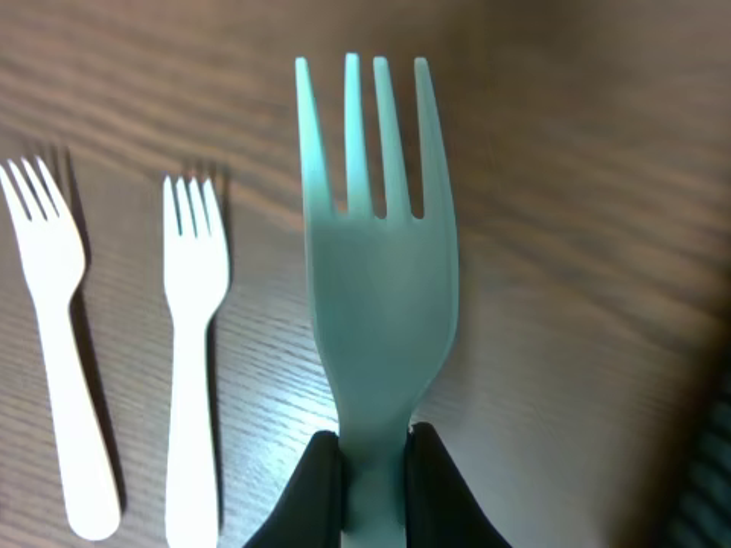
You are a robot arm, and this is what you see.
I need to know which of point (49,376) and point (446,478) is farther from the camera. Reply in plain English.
My answer is point (49,376).
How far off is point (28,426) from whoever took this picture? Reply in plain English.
I'd estimate 22.3 centimetres.
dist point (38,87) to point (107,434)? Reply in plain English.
Roughly 14.8 centimetres in a straight line.
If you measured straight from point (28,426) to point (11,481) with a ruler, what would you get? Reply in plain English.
~2.8 centimetres
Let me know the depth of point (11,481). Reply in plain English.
Its depth is about 22.6 centimetres.
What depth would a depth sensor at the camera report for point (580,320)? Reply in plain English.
Roughly 19.9 centimetres.
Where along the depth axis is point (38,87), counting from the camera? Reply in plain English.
The depth is 20.5 centimetres.
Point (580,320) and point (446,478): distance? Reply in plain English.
Just about 15.1 centimetres.
